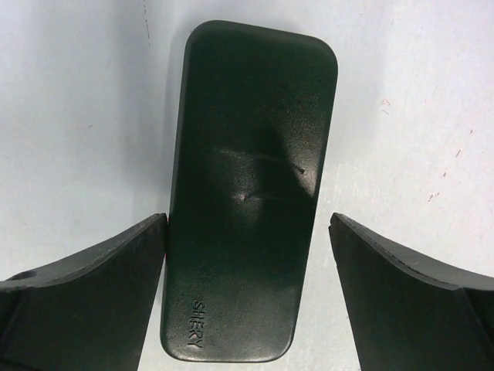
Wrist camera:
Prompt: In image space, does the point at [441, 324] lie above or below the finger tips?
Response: below

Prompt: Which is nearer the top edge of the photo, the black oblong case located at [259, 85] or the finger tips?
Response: the black oblong case located at [259, 85]

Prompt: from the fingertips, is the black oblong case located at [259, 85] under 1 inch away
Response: no

